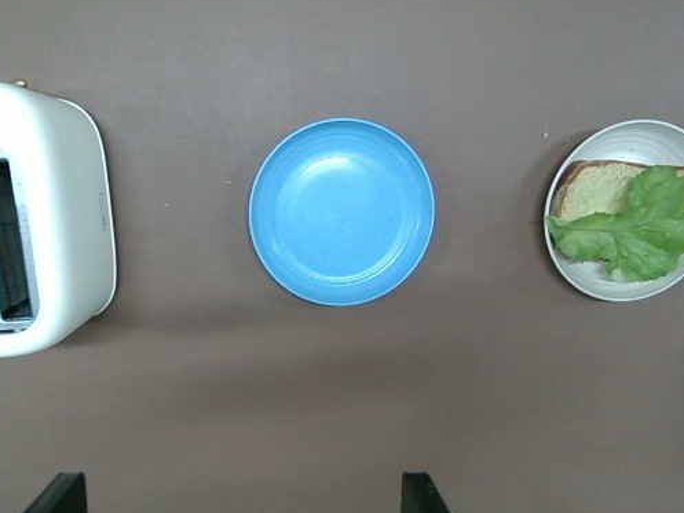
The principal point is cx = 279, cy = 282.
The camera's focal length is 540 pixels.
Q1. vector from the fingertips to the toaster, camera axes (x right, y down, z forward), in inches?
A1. (-7.5, -6.5, 9.7)

